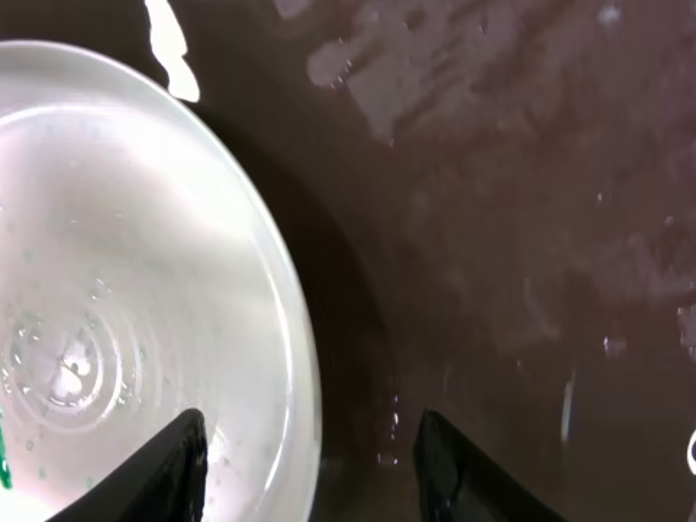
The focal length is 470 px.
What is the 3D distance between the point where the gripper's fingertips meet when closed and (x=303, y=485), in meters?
0.042

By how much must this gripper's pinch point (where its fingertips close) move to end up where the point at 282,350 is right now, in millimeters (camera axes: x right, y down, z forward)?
(-10, -11, 31)

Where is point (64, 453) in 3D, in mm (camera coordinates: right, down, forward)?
(-93, 63, 146)

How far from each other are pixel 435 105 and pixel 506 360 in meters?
0.065

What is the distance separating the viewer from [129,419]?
139 millimetres

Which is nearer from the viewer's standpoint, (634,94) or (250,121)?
(634,94)

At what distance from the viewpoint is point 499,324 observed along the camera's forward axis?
11.7 cm

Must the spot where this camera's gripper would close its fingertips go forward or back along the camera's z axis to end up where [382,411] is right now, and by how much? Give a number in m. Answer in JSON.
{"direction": "forward", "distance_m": 0.030}

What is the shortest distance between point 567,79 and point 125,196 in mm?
119

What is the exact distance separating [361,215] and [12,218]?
115 mm

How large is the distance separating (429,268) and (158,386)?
3.38 inches

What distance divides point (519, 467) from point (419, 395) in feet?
0.095

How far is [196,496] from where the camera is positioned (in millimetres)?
86

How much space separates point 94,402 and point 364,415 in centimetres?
8.5

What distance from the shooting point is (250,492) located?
131 millimetres

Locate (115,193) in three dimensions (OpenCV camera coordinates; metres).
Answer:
(-0.069, -0.020, 0.133)

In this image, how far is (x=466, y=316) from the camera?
0.389ft

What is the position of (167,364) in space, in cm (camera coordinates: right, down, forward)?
(-5.3, 3.0, 13.4)

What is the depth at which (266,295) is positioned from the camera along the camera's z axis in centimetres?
12.5

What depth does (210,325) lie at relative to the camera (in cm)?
13.0

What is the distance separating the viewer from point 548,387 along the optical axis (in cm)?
11.5

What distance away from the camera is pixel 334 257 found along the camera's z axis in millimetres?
125

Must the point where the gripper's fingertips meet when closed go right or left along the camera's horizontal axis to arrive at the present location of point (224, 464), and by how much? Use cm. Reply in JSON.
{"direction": "left", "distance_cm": 2.8}
